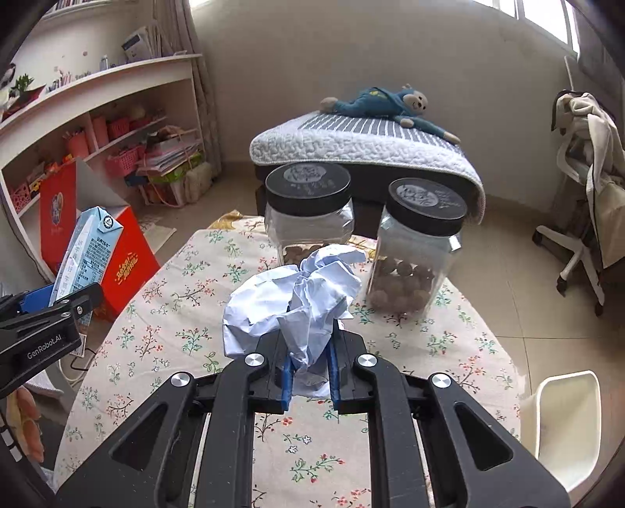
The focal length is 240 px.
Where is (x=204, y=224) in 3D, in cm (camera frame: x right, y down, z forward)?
(-45.6, -13.1, 94.0)

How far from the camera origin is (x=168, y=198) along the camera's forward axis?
1.040 m

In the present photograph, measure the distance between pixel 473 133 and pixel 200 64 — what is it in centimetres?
132.5

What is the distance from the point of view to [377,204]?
0.545 m

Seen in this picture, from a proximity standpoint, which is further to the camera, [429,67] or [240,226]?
[429,67]

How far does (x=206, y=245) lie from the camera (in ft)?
1.354

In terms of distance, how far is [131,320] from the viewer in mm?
295

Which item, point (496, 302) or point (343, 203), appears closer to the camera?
point (343, 203)

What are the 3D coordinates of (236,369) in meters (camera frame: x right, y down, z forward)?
(-0.025, 0.038, 0.070)

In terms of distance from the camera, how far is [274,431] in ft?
0.661

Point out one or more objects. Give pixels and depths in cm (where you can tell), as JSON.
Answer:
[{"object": "white bin", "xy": [563, 418]}, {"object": "bed", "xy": [363, 144], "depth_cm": 48.4}, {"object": "crumpled white paper ball", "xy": [297, 301]}]

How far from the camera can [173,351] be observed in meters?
0.266

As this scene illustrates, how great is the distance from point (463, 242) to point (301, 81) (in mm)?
966

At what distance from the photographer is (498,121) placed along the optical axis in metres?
0.710

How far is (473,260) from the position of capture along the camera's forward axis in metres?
0.739

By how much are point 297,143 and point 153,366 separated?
52.9 centimetres

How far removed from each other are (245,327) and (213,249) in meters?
0.329

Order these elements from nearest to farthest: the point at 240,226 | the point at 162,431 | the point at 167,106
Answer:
the point at 162,431 → the point at 240,226 → the point at 167,106
